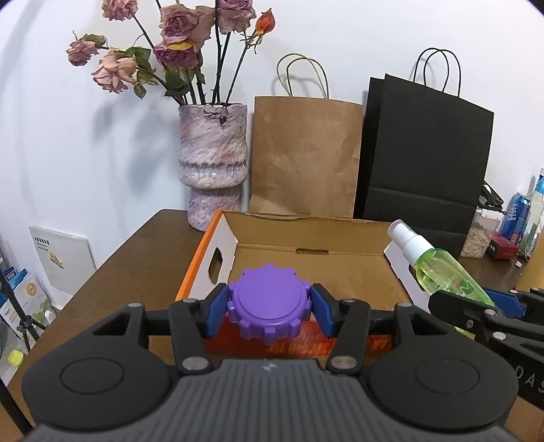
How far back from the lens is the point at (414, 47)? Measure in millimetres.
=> approximately 364 millimetres
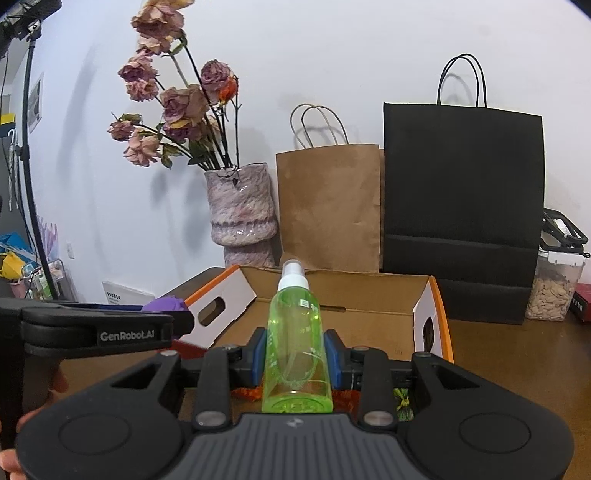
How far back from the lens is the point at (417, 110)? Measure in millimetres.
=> approximately 354 millimetres
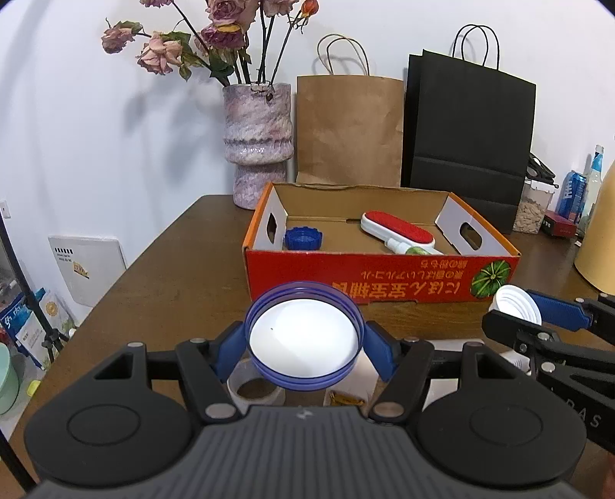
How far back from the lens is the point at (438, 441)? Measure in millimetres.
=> approximately 45 millimetres
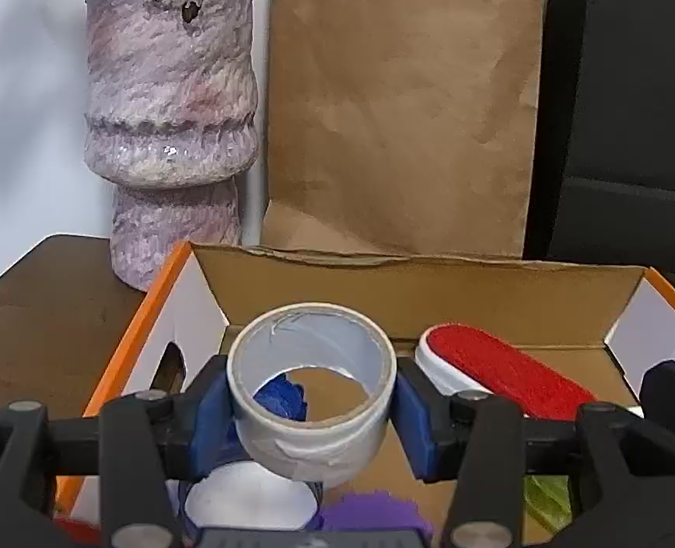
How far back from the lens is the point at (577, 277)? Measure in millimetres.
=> approximately 377 millimetres
